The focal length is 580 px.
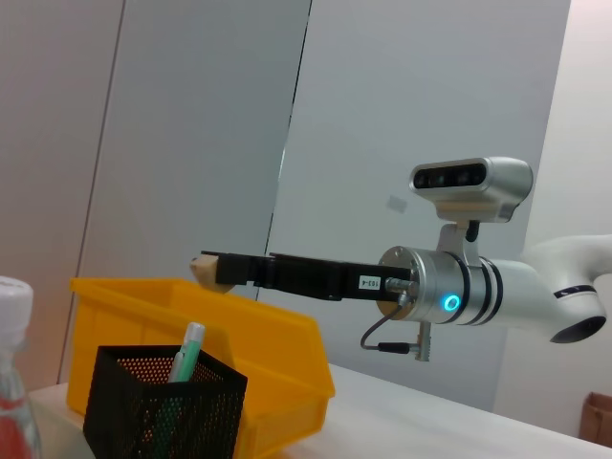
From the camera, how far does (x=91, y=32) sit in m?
0.557

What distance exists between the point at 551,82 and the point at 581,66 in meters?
1.648

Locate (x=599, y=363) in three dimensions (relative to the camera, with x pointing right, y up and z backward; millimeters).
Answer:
(1217, -534, -2391)

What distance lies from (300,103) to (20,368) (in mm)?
587

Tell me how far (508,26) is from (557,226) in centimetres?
165.1

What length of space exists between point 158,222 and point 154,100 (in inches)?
5.58

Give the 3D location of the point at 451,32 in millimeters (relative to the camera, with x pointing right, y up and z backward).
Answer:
(238, 312, -916)

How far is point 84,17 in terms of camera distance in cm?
54.6

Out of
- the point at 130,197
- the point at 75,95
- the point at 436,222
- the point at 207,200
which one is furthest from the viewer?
the point at 436,222

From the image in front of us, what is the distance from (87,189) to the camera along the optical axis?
58.6 cm

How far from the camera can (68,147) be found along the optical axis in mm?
555

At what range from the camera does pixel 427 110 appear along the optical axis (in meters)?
0.923

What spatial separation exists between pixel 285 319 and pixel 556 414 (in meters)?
2.249

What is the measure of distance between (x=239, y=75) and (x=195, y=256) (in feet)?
0.835

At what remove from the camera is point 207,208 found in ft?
2.574

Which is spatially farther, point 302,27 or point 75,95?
point 302,27

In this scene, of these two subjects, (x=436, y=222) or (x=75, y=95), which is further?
(x=436, y=222)

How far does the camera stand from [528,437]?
709 millimetres

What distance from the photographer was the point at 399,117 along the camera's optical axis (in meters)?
0.930

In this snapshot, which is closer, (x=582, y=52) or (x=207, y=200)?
(x=207, y=200)

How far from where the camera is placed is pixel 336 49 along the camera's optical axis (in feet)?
3.100

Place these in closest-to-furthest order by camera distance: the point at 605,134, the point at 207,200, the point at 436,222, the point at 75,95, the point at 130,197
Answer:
the point at 75,95 < the point at 130,197 < the point at 207,200 < the point at 436,222 < the point at 605,134

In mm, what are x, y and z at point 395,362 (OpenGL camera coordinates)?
(152, -207, -926)
